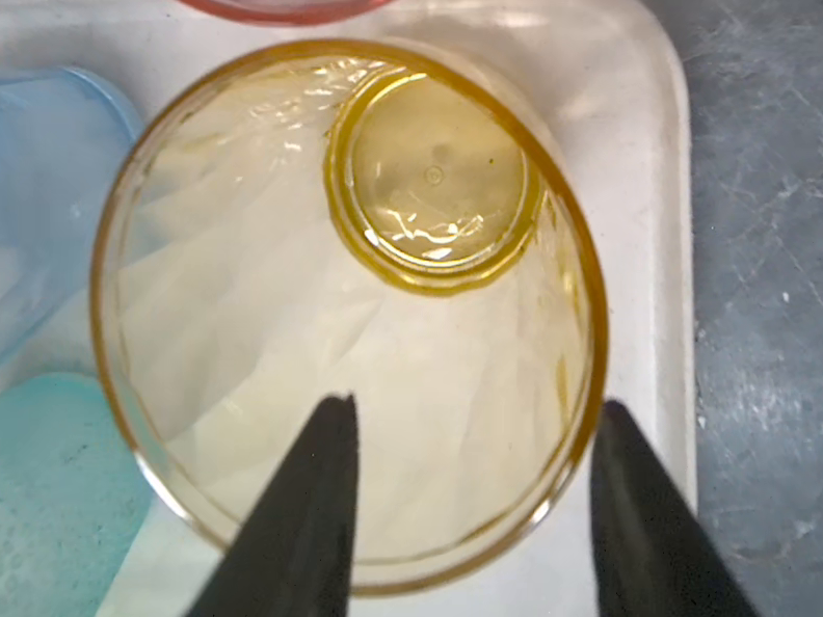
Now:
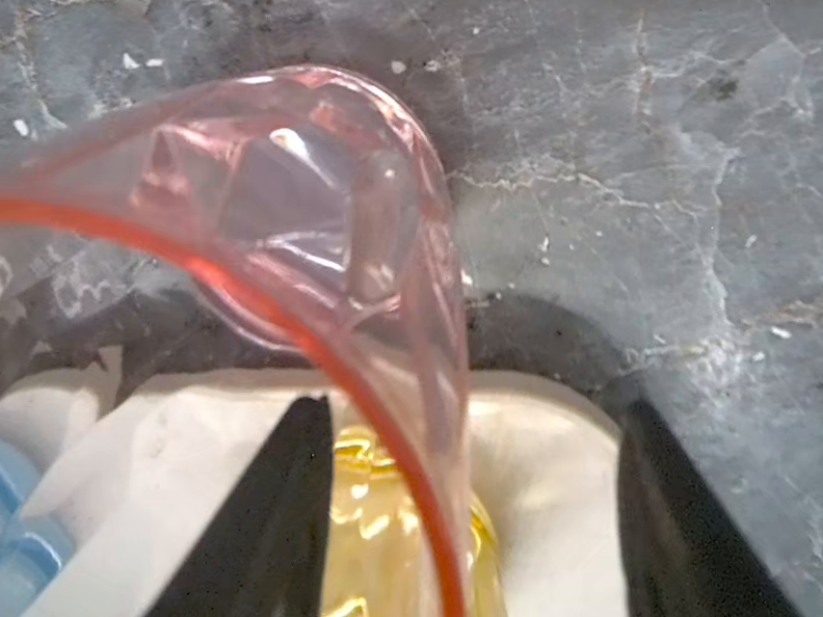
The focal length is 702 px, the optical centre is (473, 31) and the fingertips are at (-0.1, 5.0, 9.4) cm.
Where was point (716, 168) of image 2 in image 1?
out of view
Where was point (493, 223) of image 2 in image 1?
out of view
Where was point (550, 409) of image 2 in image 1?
[592, 15]
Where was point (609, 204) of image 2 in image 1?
out of view
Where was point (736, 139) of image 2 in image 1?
out of view
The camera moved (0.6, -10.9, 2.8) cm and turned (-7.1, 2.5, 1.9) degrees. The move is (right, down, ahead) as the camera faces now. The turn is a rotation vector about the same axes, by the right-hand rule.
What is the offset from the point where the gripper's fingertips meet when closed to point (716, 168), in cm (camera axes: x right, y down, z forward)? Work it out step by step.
Same point in image 1: out of view, so can't triangulate
Depth ≈ 15.1 cm
Right of the camera ≈ 5.3 cm
Down from the camera ≈ 2.8 cm
From the fingertips = (right, down, depth) - fingertips = (5.3, 2.8, 15.1) - (-0.1, 5.0, 9.4) = (5.4, -2.2, 5.7) cm
Would the fingertips close on that exact spot? no
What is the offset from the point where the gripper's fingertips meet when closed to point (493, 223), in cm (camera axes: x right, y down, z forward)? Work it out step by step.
Same point in image 1: out of view, so can't triangulate
Depth ≈ 15.8 cm
Right of the camera ≈ 0.5 cm
Down from the camera ≈ 4.1 cm
From the fingertips = (right, down, depth) - fingertips = (0.5, 4.1, 15.8) - (-0.1, 5.0, 9.4) = (0.6, -0.9, 6.4) cm
Would the fingertips close on that exact spot? no
